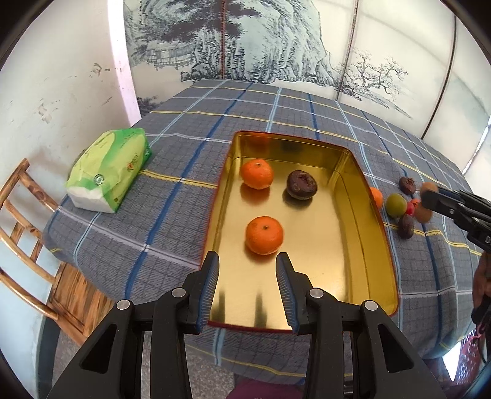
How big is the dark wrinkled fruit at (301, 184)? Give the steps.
Actual size ≈ 3.8 cm
Edges: (301, 170), (301, 199)
Size in the image = 199 − 170 = 29 px
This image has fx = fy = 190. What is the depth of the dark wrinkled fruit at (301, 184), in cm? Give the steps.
Distance = focal length × actual size ÷ size in the image = 190 × 3.8 ÷ 29 = 24.9 cm
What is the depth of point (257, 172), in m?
0.225
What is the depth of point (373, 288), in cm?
15.8
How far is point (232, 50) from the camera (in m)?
0.560
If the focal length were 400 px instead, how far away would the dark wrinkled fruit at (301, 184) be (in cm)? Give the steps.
Distance = focal length × actual size ÷ size in the image = 400 × 3.8 ÷ 29 = 52.4 cm
